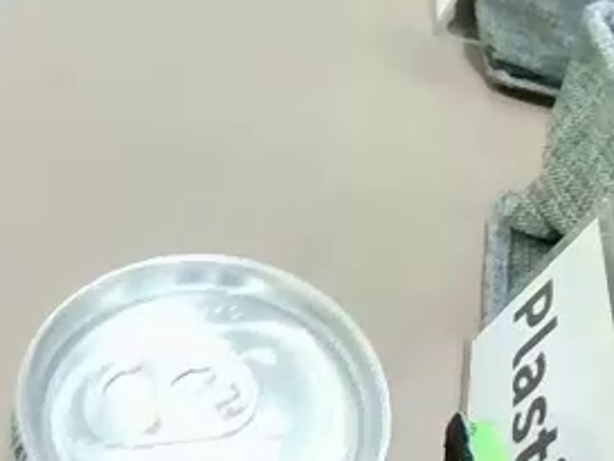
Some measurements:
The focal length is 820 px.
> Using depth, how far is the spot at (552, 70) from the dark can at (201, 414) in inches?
15.2 in.
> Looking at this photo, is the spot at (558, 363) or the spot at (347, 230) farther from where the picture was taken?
The spot at (347, 230).
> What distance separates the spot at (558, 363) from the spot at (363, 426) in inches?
5.2 in.
